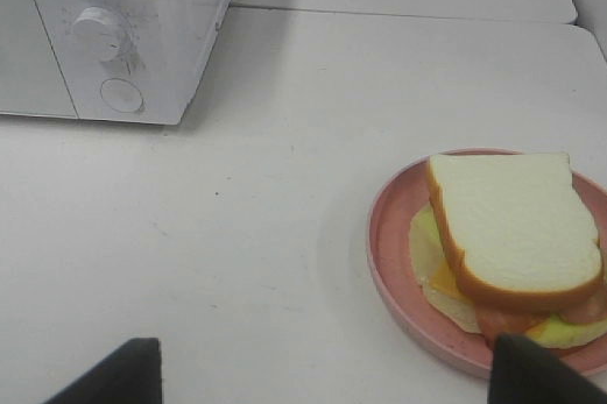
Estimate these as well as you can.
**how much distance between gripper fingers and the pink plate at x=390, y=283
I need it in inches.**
12.0 in

